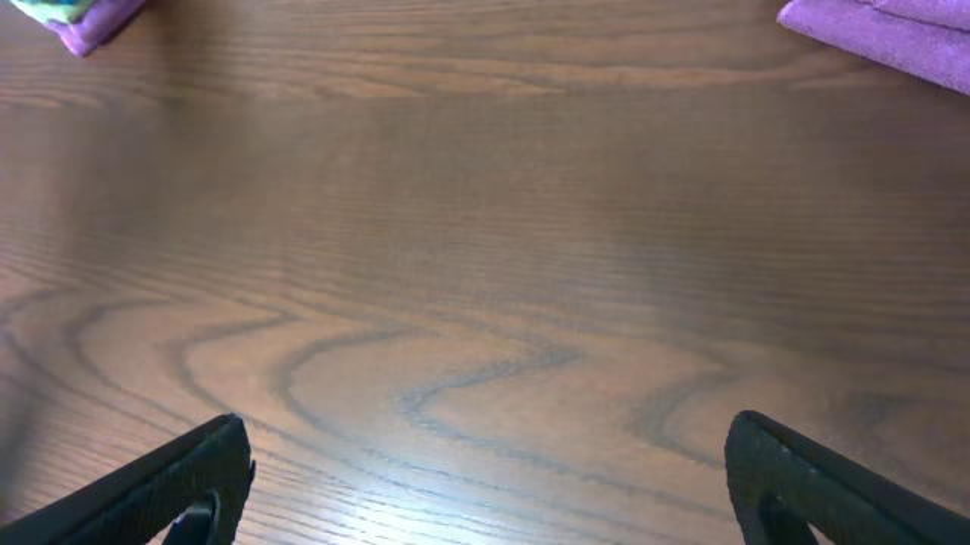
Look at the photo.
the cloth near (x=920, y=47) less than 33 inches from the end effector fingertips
yes

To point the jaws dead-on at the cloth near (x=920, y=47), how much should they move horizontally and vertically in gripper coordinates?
right: 9.3 inches; up: 2.8 inches

